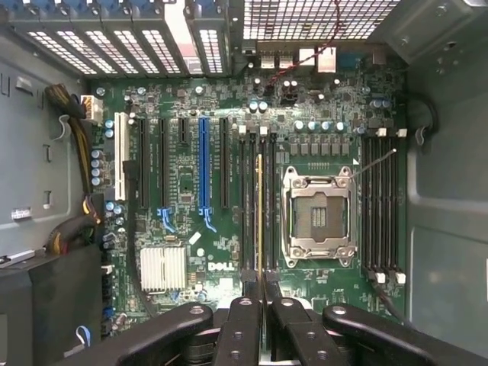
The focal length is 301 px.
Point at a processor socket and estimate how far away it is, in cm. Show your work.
Position in the image: (320, 218)
Opposite edges: (318, 176), (318, 258)
Size in pixels = 258 - 176 = 82 px
Physical size ≈ 8.4 cm
Distance from the camera = focal length × physical size / size in pixels = 301 × 8.4 / 82 = 30.8 cm
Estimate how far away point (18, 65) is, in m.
0.21
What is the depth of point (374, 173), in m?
0.30
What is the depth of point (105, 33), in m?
0.21
